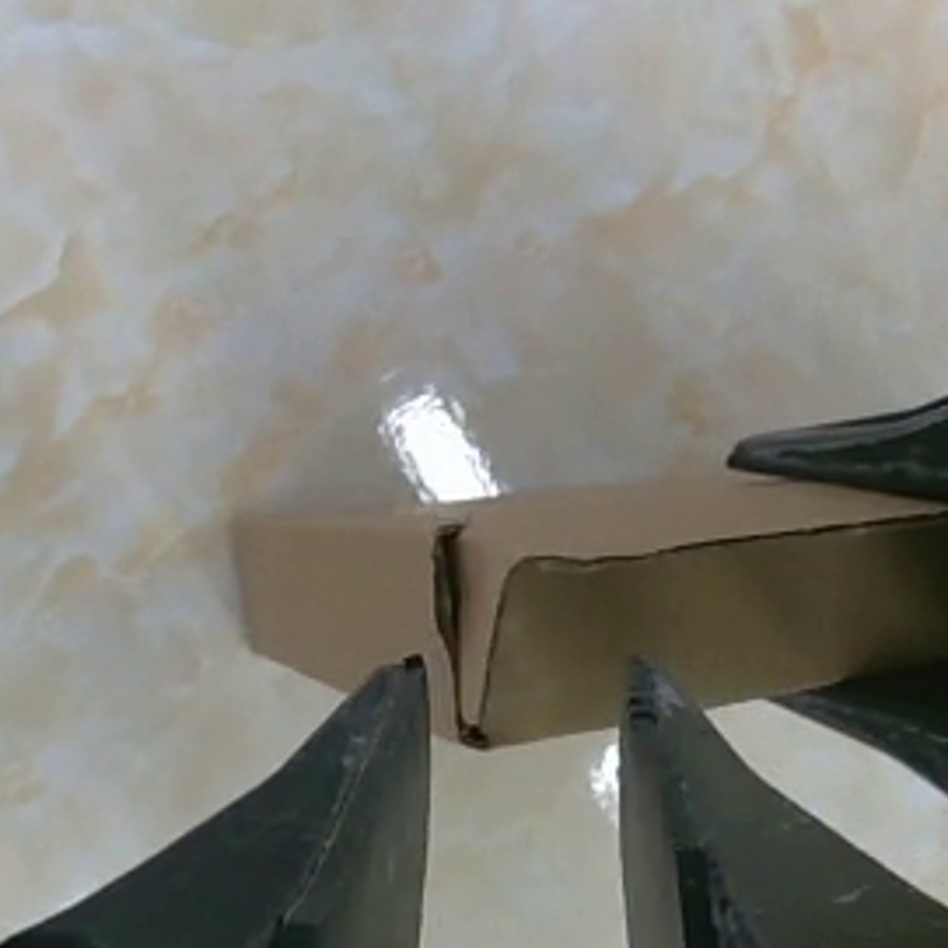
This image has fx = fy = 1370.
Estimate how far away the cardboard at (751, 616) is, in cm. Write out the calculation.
Actual size ≈ 3.3 cm
Endpoints: (739, 477), (759, 693)
Apparent size = √((759 − 739)² + (693 − 477)²) = 217 px
Distance = focal length × actual size / apparent size = 1370 × 3.3 / 217 = 20.8 cm
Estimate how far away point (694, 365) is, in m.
0.356
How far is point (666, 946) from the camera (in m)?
0.090
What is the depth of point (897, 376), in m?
0.380
